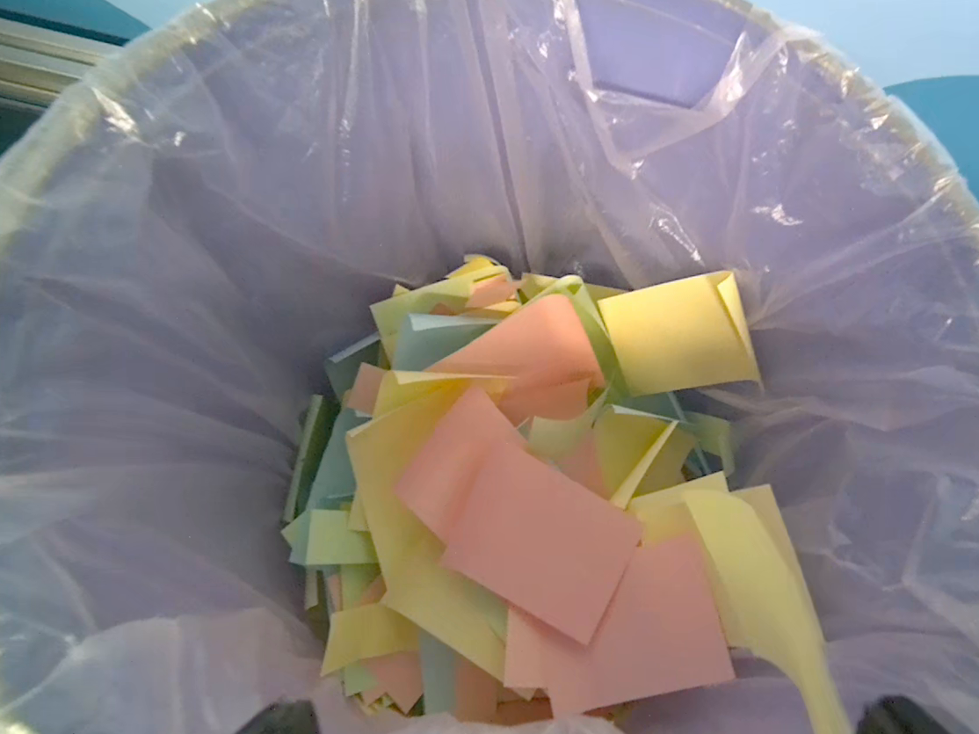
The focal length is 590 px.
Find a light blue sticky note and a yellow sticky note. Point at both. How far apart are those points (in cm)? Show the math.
Light blue sticky note: pixel (431, 335), depth: about 24.5 cm
Yellow sticky note: pixel (678, 323), depth: about 26.4 cm
Gap in the image plane: about 10.5 cm
Depth gap = 26.4 - 24.5 = 1.9 cm
Straight-line distance = sqrt(gap in the image plane^2 + depth gap^2) = sqrt(10.5^2 + 1.9^2) = 10.7 cm
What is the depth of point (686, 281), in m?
0.255
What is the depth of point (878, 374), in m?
0.190
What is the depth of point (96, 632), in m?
0.099
